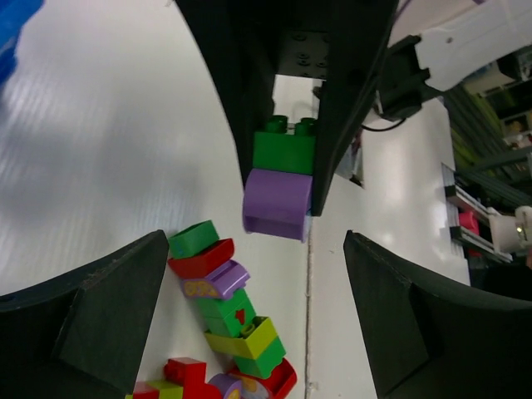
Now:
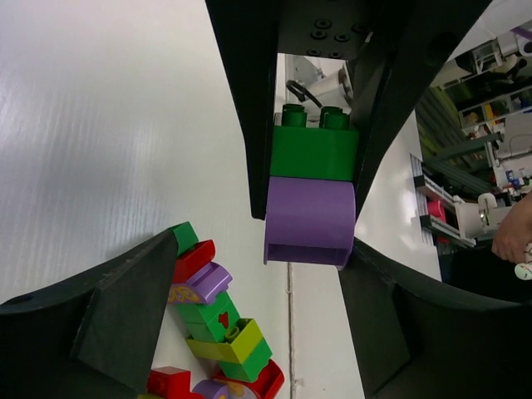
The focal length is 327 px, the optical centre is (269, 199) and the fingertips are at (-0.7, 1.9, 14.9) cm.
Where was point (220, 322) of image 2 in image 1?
[237, 318]
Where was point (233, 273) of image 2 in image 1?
[251, 272]
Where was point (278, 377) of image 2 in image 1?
[291, 377]
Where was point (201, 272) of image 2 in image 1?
[220, 268]
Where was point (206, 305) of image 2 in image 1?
[224, 301]
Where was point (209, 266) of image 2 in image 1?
[229, 263]
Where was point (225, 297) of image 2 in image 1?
[242, 294]
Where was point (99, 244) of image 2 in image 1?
[128, 238]
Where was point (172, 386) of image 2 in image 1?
[188, 375]
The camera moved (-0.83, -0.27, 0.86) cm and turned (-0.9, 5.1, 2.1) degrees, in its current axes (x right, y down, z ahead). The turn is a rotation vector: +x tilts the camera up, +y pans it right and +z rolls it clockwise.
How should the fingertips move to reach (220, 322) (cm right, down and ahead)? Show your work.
Match in image 1: (237, 318)
Lens distortion: small
Corrected for the turn = (237, 318) rotated by (0.9, -5.1, -2.1) degrees = (212, 315)
Disparity in x = 212 - 220 = -8 px, too small to triangulate
Estimated depth ≈ 26.5 cm
Right of the camera = (x - centre x) × depth / focal length = (220 - 269) × 26.5 / 327 = -4.0 cm
Down from the camera = (y - centre y) × depth / focal length = (322 - 199) × 26.5 / 327 = 10.0 cm
Offset = (right, down, depth) - fingertips = (-4.0, 10.0, 26.5) - (-0.7, 1.9, 14.9) = (-3.3, 8.1, 11.6) cm
Is that point where the fingertips would close? no
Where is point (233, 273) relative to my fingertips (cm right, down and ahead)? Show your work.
Match in image 1: (251, 272)
Lens distortion: small
Corrected for the turn = (251, 272) rotated by (0.9, -5.1, -2.1) degrees = (224, 268)
Disparity in x = 224 - 233 = -9 px, too small to triangulate
Estimated depth ≈ 34.3 cm
Right of the camera = (x - centre x) × depth / focal length = (233 - 269) × 34.3 / 327 = -3.8 cm
Down from the camera = (y - centre y) × depth / focal length = (273 - 199) × 34.3 / 327 = 7.8 cm
Offset = (right, down, depth) - fingertips = (-3.8, 7.8, 34.3) - (-0.7, 1.9, 14.9) = (-3.1, 5.9, 19.4) cm
Is that point where the fingertips would close? no
